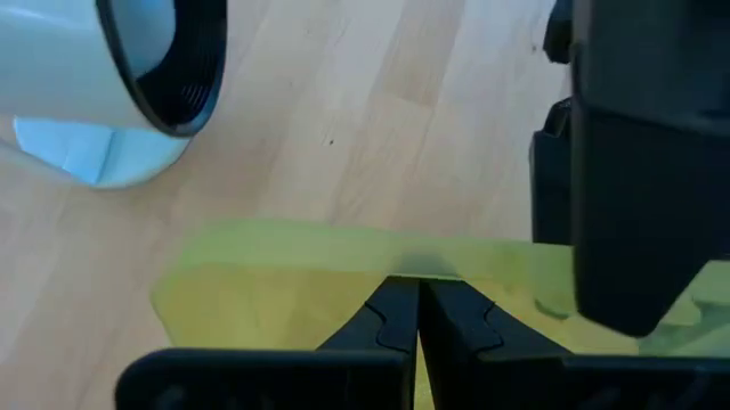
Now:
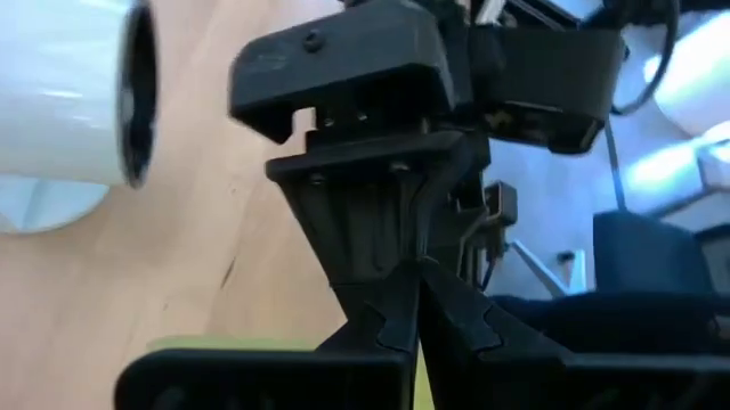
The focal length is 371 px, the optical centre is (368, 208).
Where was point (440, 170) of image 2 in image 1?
moved
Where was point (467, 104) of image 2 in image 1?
moved
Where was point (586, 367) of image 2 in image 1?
on the gripper
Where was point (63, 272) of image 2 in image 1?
[139, 236]
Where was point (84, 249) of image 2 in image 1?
[161, 210]
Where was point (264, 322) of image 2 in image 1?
hidden
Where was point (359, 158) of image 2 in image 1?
moved
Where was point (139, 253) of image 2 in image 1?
[218, 218]
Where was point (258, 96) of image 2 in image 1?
moved
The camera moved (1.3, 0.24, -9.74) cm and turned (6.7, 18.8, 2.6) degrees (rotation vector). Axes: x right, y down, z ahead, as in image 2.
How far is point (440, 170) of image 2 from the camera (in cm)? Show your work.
In image 1: it moved, so can't triangulate
Depth by eye ≈ 11.5 cm
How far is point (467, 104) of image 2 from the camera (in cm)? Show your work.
In image 1: it moved, so can't triangulate
Depth by eye ≈ 14.0 cm
